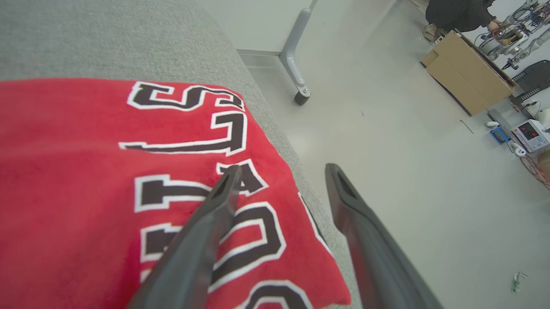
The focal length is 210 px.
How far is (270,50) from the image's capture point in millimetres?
776

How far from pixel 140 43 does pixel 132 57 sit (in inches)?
0.69

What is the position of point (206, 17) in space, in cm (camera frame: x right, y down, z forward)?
(-7.2, -14.3, 21.9)

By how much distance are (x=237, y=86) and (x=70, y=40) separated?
112 mm

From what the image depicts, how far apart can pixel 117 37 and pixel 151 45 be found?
0.070 feet

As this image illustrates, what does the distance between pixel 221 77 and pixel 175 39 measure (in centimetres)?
4.9

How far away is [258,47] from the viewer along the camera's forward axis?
72.7 cm

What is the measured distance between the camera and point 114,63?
0.132 metres

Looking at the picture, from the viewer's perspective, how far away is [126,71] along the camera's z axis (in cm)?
13.3

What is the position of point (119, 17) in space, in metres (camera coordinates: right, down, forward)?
(-0.120, -0.105, 0.158)

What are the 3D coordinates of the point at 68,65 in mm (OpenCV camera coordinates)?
(-121, -51, 118)

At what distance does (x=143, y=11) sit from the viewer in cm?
17.5

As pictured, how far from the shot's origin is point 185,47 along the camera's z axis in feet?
0.557

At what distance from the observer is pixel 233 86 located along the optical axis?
0.176 metres

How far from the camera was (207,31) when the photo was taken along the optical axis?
19.9cm

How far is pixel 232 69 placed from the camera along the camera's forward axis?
0.609 feet
